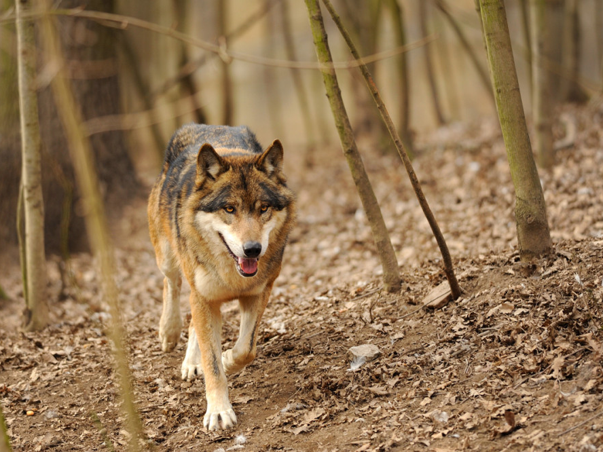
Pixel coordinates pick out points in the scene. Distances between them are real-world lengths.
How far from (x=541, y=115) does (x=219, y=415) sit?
394 inches

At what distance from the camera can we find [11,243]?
1991 cm

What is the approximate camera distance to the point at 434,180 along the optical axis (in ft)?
69.0

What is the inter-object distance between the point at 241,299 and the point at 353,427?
243cm

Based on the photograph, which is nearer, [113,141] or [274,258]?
[274,258]

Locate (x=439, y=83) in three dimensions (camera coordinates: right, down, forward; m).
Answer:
(7.11, -7.36, 61.15)

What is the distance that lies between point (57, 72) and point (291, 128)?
5954 centimetres

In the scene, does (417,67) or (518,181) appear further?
(417,67)

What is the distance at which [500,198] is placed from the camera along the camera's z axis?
17615 mm

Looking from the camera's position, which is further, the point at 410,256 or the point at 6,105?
the point at 6,105

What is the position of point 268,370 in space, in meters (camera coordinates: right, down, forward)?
(-0.30, 1.34, 10.88)

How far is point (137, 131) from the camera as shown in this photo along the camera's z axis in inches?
1766

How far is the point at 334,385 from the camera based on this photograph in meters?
9.65

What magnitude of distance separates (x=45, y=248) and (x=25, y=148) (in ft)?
24.2

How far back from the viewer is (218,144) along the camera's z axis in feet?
39.9

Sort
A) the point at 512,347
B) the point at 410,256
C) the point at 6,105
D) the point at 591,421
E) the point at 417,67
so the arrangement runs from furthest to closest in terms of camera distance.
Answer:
1. the point at 417,67
2. the point at 6,105
3. the point at 410,256
4. the point at 512,347
5. the point at 591,421

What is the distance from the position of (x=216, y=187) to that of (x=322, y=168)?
17.3 m

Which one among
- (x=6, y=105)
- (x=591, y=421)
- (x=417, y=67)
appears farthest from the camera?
(x=417, y=67)

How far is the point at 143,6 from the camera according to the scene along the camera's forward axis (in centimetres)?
4518

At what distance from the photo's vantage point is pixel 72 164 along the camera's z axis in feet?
67.6

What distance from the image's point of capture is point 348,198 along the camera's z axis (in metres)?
22.7

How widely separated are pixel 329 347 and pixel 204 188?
78.4 inches

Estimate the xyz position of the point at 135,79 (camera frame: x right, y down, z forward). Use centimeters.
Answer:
(-423, -375, 3004)
